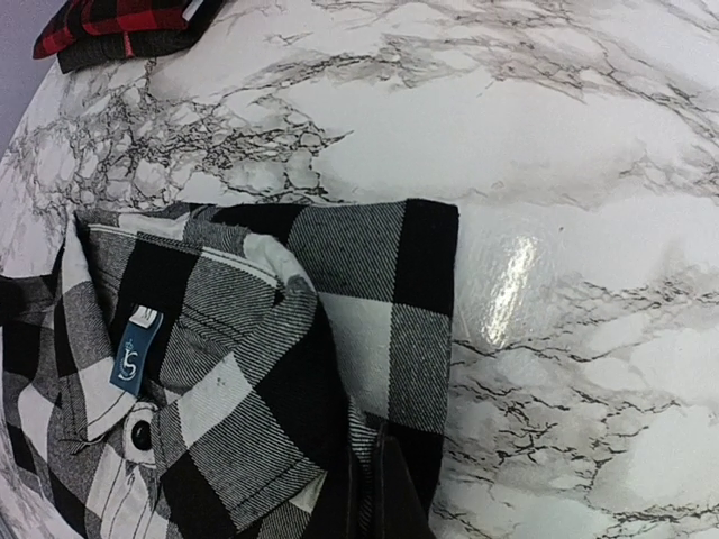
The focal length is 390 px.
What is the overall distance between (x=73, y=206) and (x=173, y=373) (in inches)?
8.98

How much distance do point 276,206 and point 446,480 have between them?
0.433ft

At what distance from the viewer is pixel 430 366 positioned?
0.403ft

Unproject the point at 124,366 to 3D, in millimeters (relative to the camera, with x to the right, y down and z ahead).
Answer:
(-87, 39, 129)

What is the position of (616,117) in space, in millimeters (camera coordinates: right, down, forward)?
(128, -72, 146)

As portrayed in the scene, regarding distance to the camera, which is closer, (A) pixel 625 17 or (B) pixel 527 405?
(B) pixel 527 405

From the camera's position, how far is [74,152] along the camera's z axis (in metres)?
0.281

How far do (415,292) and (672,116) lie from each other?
162 mm

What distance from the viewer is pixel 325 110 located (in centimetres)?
19.6

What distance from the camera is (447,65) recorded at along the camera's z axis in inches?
7.10

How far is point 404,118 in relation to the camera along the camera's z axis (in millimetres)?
180

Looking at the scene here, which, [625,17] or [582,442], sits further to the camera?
[625,17]

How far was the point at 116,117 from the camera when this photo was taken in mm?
268

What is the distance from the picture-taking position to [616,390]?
123mm

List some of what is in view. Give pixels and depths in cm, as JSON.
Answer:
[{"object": "fabric there", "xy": [376, 444], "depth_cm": 8.7}]

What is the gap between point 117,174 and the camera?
9.63 inches

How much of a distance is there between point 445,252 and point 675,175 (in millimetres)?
121

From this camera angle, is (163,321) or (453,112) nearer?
(163,321)
